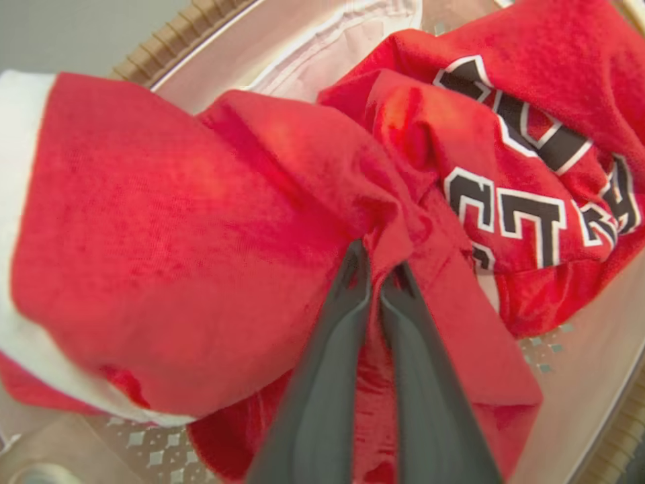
**Question:** Say which is nearer to the lens: the point at (x=392, y=140) or the point at (x=397, y=22). Return JSON.
**Answer:** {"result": "point at (x=392, y=140)"}

**Question:** Find the depth of the point at (x=619, y=343). (Unit: cm) Return JSON.
**Answer:** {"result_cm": 13.1}

**Question:** Find which of the point at (x=606, y=343) and the point at (x=619, y=90) lies farther from the camera. Return JSON.
**Answer:** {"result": "point at (x=606, y=343)"}

**Question:** Between the point at (x=397, y=22) and the point at (x=619, y=343), how far is it (cm)? Return JSON.
**Answer:** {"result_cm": 20.3}

